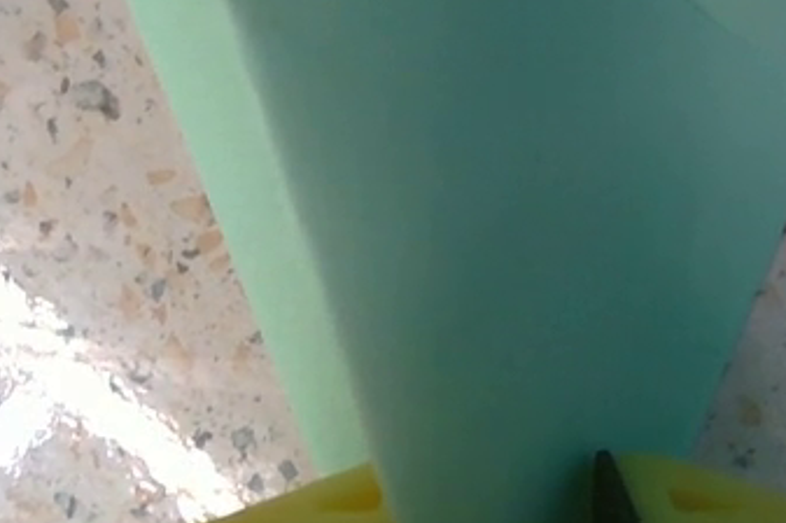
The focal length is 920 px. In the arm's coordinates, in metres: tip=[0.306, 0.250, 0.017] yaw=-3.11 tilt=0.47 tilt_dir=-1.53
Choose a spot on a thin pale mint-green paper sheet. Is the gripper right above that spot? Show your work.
Thin pale mint-green paper sheet: pixel (495, 29)
Going straight down, the gripper lands at: (525, 495)
Error right in the image ≈ -0.002 m
Error up in the image ≈ 0.048 m
Image right, in the arm's axes = (cos(yaw), sin(yaw)) = (cos(-3.11), sin(-3.11)) = (-1.000, -0.032)
Image up, in the arm's axes = (-sin(yaw), cos(yaw)) = (0.032, -1.000)
Move = error right · image right + error up · image up = -0.002 · (-1.000, -0.032) + 0.048 · (0.032, -1.000) = (0.004, -0.048) m
Goal = tip + move = (0.306, 0.250) + (0.004, -0.048) = (0.310, 0.202) m
Distance to move = √(0.004² + (-0.048)²) = 0.048 m
Lined up (within 0.02 m)? 0.048 ≥ 0.02, so no
